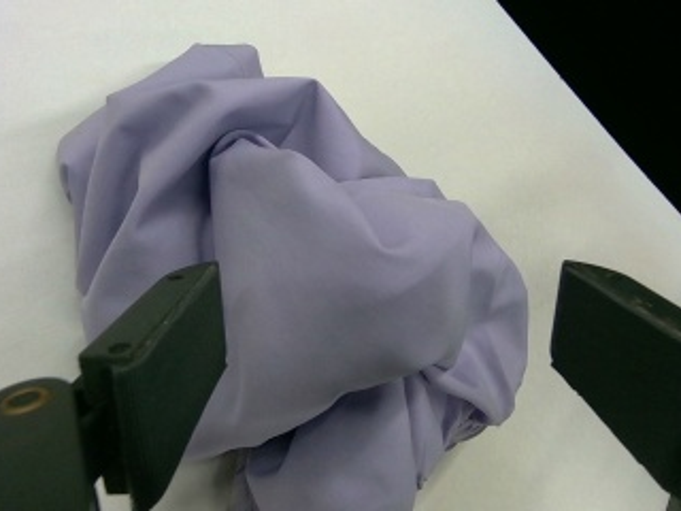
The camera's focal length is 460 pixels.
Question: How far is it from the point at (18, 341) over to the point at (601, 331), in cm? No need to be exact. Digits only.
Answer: 18

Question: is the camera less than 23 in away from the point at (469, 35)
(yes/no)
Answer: yes

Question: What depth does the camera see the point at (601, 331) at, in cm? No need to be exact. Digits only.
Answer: 8

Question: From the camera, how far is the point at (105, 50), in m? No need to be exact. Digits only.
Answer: 0.23

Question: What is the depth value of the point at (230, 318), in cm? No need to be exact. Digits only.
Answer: 12

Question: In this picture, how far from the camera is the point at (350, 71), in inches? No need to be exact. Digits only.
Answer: 12

